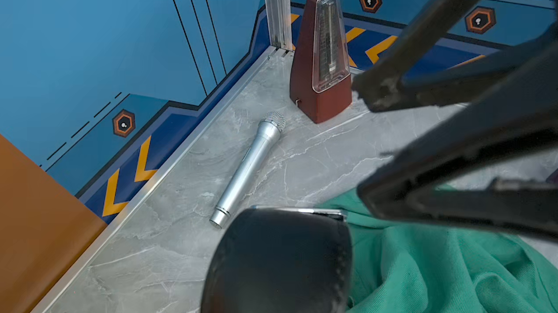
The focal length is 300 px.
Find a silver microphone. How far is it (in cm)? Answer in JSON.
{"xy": [271, 126], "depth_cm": 54.9}
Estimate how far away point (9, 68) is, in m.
0.35
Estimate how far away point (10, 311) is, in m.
0.47
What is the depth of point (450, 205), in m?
0.08
